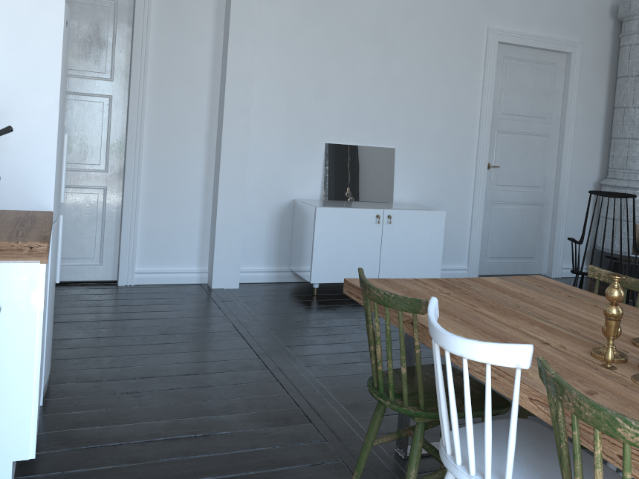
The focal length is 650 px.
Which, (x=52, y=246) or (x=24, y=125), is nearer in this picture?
(x=24, y=125)

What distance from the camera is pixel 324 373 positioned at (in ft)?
12.1

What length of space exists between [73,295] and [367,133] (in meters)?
2.77

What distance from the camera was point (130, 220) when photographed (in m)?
5.24

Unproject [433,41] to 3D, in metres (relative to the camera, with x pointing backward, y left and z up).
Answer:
(-5.94, -1.07, 1.85)

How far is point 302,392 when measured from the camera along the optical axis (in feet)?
11.2

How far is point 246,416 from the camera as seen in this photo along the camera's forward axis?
122 inches

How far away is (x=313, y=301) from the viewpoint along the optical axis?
524cm

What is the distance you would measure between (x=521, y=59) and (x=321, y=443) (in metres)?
4.84

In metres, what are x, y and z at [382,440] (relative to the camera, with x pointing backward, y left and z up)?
(-2.49, -0.23, -0.73)

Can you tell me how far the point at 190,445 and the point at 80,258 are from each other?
9.44 feet

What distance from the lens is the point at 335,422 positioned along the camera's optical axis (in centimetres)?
308

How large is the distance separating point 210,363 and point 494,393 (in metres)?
1.85

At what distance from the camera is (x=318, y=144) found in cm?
571

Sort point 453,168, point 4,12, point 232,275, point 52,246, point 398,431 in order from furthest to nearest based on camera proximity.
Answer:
point 453,168 → point 232,275 → point 52,246 → point 4,12 → point 398,431

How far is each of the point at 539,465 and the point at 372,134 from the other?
4.32 metres

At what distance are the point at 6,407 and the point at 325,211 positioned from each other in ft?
10.7

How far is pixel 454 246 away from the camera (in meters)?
6.40

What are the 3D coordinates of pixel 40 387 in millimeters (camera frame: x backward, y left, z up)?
(-2598, 1056, -554)

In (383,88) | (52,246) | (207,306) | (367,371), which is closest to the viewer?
(52,246)

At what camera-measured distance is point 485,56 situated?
6.15m

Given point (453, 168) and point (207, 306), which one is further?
point (453, 168)

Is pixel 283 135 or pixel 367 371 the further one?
pixel 283 135
